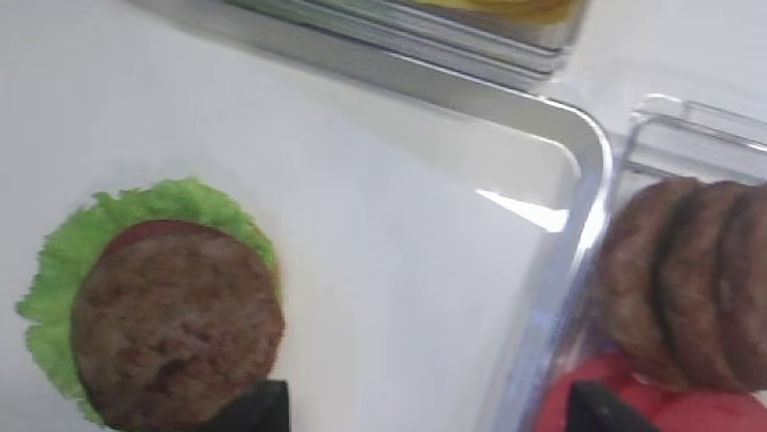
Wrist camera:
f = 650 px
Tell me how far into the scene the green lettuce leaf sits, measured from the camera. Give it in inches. 11.8
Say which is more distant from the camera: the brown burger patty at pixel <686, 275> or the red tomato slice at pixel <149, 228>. red tomato slice
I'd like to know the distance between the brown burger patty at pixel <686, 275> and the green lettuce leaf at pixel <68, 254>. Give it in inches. 10.6
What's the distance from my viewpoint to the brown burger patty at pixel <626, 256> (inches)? 10.5
